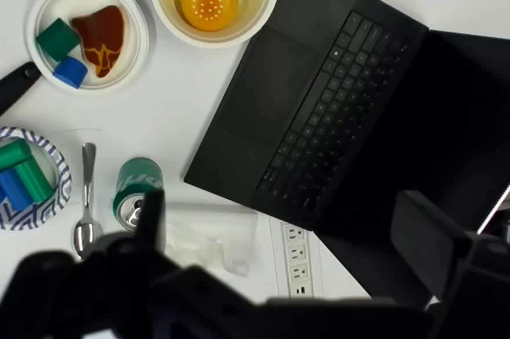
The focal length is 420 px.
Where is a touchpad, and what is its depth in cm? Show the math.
Pixel: (278, 66)
Edge pixels: (243, 137), (292, 40)
Span in pixels = √((292 − 243)² + (137 − 40)²) = 109 px
Physical span ≈ 14.9 cm
Distance from the camera = focal length × physical span ÷ span in pixels = 420 × 14.9 ÷ 109 = 57.4 cm
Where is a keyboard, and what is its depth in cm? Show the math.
Pixel: (350, 86)
Edge pixels: (289, 203), (382, 28)
Span in pixels = √((382 − 289)² + (203 − 28)²) = 198 px
Physical span ≈ 28.4 cm
Distance from the camera = focal length × physical span ÷ span in pixels = 420 × 28.4 ÷ 198 = 60.2 cm
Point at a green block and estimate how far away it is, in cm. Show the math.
Pixel: (58, 39)
Edge pixels: (45, 51), (71, 28)
Span in pixels = √((71 − 45)² + (51 − 28)²) = 35 px
Physical span ≈ 4.2 cm
Distance from the camera = focal length × physical span ÷ span in pixels = 420 × 4.2 ÷ 35 = 50.4 cm
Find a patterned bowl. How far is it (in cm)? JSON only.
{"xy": [6, 219], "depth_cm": 59.0}
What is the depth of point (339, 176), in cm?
64.8
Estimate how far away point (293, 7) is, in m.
0.56
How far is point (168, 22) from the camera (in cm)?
51.1
